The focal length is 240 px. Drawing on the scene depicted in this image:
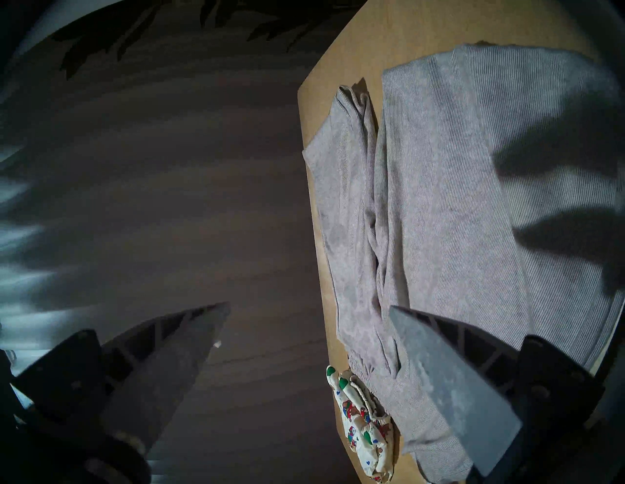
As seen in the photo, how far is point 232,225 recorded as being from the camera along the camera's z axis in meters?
1.057

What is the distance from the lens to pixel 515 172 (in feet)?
0.411

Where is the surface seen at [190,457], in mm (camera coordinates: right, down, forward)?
(-805, 1471, 1294)

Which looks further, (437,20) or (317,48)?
(317,48)

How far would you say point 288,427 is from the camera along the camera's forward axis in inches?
55.83

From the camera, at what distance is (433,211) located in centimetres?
21.2

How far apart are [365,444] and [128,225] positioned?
113.3 cm

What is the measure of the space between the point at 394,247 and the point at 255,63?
3.513 ft

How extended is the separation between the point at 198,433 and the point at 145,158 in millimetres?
1580

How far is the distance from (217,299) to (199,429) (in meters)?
0.925

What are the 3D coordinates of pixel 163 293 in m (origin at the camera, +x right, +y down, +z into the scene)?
(-0.676, 0.246, 1.046)

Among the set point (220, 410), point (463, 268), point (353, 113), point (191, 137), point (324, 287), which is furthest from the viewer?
point (220, 410)

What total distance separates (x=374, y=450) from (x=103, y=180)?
1.278 m

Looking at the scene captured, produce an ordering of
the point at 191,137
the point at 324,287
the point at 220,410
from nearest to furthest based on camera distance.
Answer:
the point at 324,287
the point at 191,137
the point at 220,410

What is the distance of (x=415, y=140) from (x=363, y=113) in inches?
3.92

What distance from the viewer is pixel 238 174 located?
3.337 feet

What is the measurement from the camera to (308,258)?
1194 millimetres

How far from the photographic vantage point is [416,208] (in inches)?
9.17

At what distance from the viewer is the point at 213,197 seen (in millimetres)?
1009

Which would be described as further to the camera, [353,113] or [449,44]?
[353,113]

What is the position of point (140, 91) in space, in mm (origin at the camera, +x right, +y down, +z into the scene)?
(-698, -618, 844)

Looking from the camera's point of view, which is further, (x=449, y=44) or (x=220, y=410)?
(x=220, y=410)

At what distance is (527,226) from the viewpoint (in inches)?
4.85
